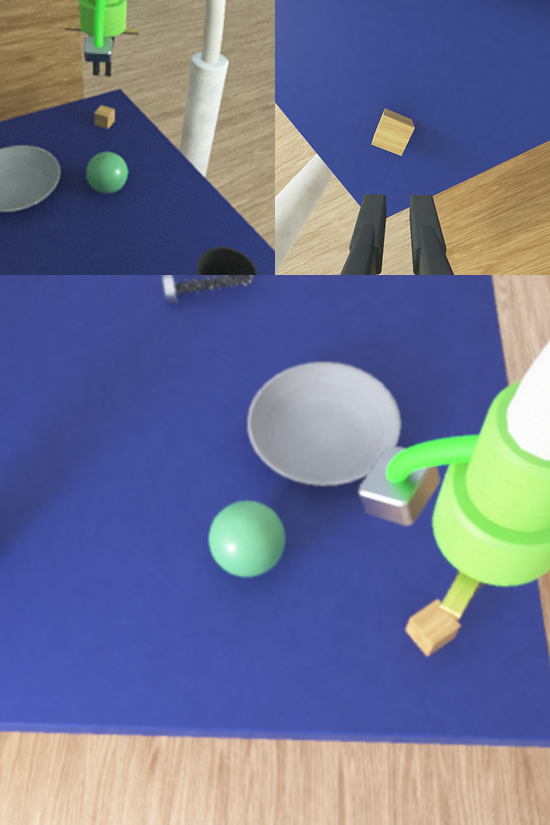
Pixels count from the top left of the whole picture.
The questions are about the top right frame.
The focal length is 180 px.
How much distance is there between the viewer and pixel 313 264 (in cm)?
111.7

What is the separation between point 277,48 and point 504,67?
0.207m

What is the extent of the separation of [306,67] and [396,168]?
135 mm

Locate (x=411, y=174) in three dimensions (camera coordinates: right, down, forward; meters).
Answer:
(-0.002, 0.043, 0.205)

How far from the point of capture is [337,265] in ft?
3.738

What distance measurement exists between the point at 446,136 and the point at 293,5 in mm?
181

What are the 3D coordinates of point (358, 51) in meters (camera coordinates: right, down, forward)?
(-0.048, -0.077, 0.157)

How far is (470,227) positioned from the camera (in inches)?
17.57

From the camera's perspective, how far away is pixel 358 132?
0.597ft

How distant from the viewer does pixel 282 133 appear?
80.8cm

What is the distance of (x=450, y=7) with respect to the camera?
15.4cm

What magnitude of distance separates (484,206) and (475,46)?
424mm

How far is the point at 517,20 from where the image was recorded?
0.534ft

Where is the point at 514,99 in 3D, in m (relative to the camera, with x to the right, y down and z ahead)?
(0.099, -0.038, 0.187)

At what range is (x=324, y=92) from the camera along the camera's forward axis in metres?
0.165

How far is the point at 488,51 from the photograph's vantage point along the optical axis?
169 millimetres
